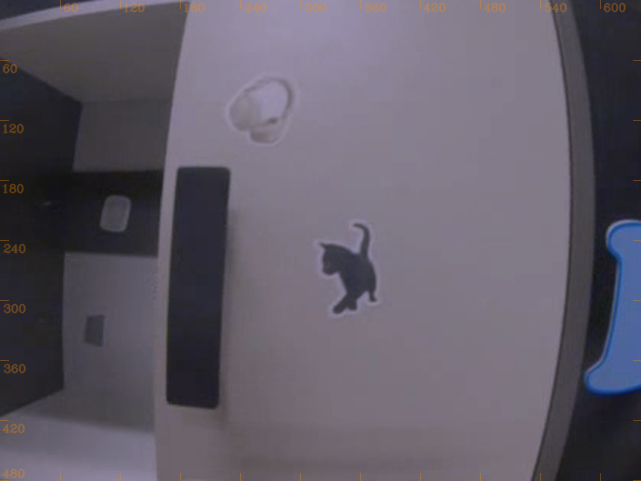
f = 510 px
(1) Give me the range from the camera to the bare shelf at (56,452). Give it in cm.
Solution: It's roughly 36.7 centimeters from the lens.
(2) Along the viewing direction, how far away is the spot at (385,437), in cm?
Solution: It's about 26.7 centimeters away.
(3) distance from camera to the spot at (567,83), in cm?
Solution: Close to 28.2 centimeters.
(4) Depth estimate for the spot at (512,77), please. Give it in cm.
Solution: Roughly 28.2 centimeters.
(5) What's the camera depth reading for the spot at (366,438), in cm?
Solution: 26.7 centimeters or so.
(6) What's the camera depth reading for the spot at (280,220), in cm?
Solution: About 27.5 centimeters from the camera.
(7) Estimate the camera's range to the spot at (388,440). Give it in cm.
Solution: Maybe 26.7 centimeters.
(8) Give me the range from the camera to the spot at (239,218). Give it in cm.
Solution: Roughly 27.6 centimeters.
